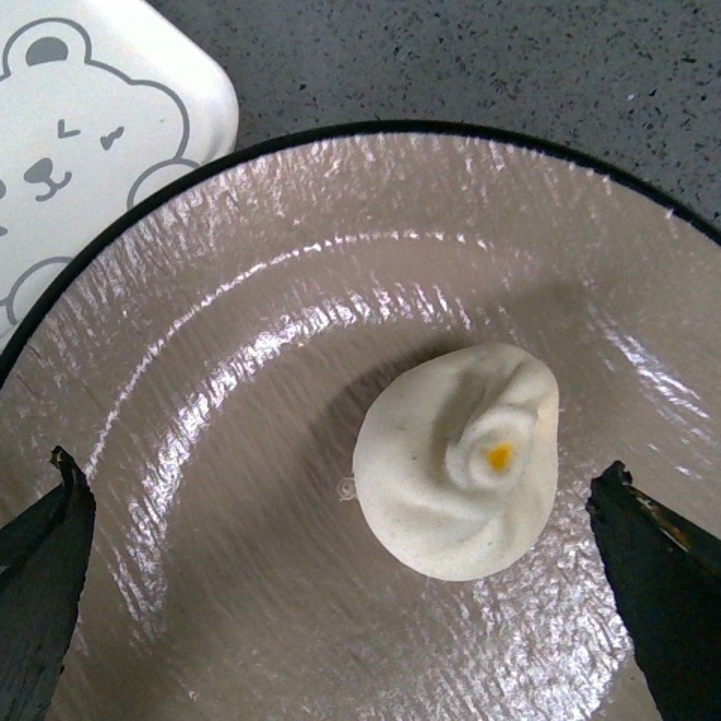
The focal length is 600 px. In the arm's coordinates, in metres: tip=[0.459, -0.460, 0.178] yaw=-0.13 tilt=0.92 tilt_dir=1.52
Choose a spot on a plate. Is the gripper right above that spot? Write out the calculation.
Plate: pixel (208, 359)
Spot straight below the gripper: (332, 539)
Gap right in the image ≈ -0.033 m
Gap up in the image ≈ 0.045 m
Image right, in the arm's axes = (cos(yaw), sin(yaw)) = (cos(-0.13), sin(-0.13)) = (0.992, -0.130)
Image up, in the arm's axes = (-sin(yaw), cos(yaw)) = (0.130, 0.992)
Move = gap right × image right + gap up × image up = -0.033 × (0.992, -0.130) + 0.045 × (0.130, 0.992) = (-0.027, 0.049) m
New position = tip + move = (0.459, -0.460) + (-0.027, 0.049) = (0.432, -0.411) m
Length of the move = √((-0.027)² + 0.049²) = 0.056 m
Lined up (within 0.02 m)? 0.056 ≥ 0.02, so no
